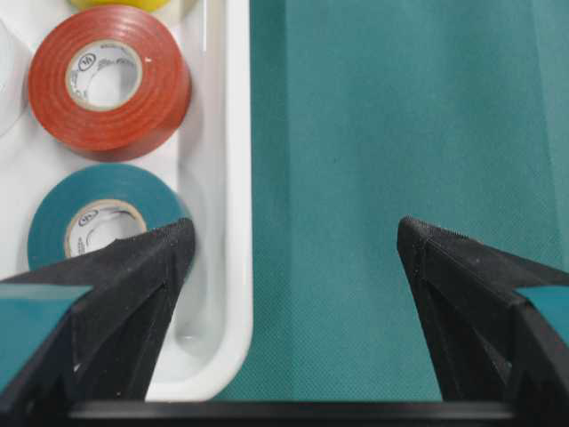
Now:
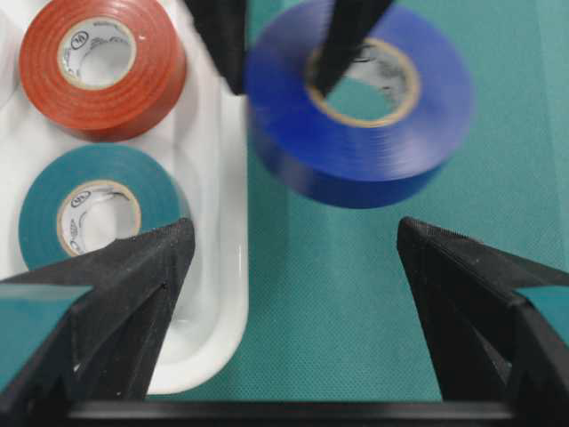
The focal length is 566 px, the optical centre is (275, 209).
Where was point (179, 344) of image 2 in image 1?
[184, 361]
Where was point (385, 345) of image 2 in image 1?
[388, 361]
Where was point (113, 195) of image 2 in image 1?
[120, 213]
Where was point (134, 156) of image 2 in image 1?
[140, 175]
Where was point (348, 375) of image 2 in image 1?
[351, 391]
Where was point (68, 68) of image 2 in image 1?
[75, 89]
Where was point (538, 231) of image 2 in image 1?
[538, 248]
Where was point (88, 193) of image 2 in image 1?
[95, 212]
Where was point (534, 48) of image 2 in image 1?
[533, 67]
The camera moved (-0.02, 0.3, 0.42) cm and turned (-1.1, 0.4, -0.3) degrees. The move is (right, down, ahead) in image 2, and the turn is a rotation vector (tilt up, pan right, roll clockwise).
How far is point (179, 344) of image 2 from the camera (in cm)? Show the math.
In image 1: (184, 361)
Lens distortion: small
Without the rotation = (184, 361) rotated by (1.1, -0.4, 0.3) degrees = (180, 349)
Disparity in y = 349 - 344 = 5 px, too small to triangulate
Depth by eye ≈ 22.9 cm
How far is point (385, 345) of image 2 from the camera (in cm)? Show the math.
In image 1: (388, 361)
Lens distortion: small
Without the rotation = (388, 361) rotated by (1.1, -0.4, 0.3) degrees = (383, 350)
Disparity in y = 350 - 345 = 5 px, too small to triangulate
Depth by eye ≈ 24.0 cm
